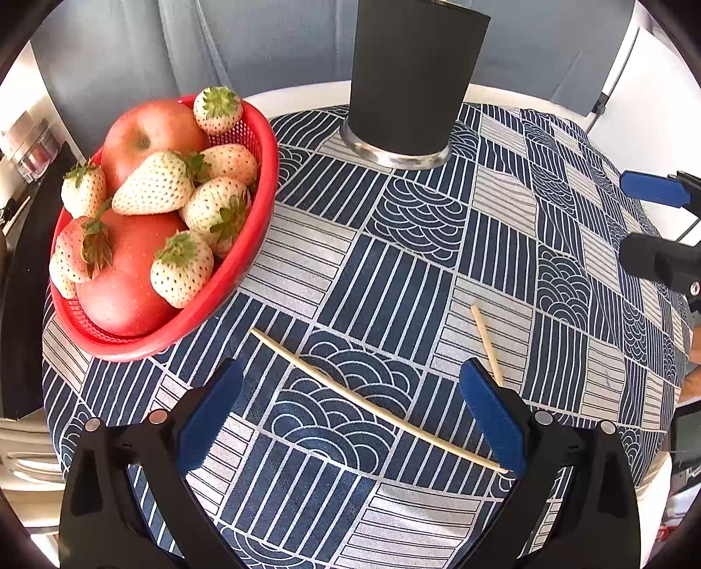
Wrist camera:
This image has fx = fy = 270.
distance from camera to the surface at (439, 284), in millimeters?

180

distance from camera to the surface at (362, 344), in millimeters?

159

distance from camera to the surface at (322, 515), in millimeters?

113

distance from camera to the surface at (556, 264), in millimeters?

199

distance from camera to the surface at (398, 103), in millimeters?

178

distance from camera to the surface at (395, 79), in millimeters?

160

